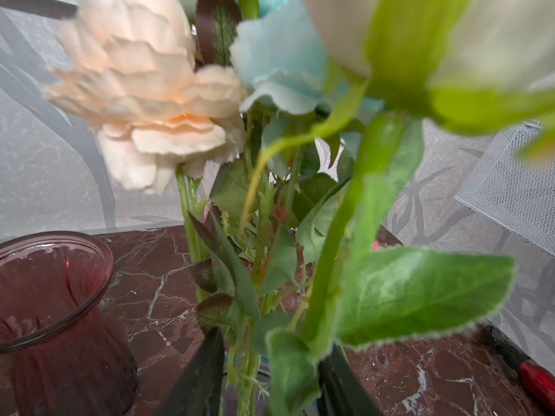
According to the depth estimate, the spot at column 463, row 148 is 25.2in from the camera.
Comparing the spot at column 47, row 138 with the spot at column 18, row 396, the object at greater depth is the spot at column 47, row 138.
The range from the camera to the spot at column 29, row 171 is 15.8in.
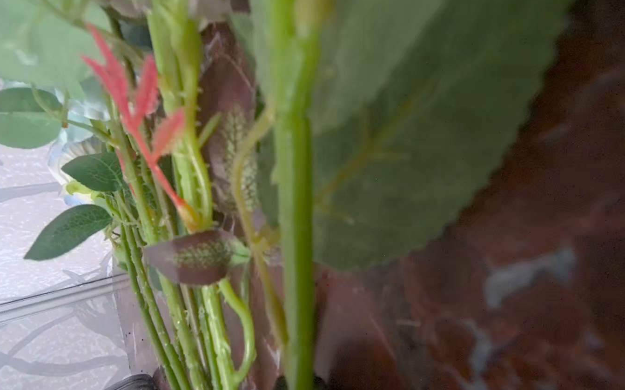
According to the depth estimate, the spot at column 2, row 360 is 24.4in from the camera.
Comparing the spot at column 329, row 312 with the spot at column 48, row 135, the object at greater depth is the spot at column 48, row 135.
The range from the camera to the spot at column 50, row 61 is 3.3in.
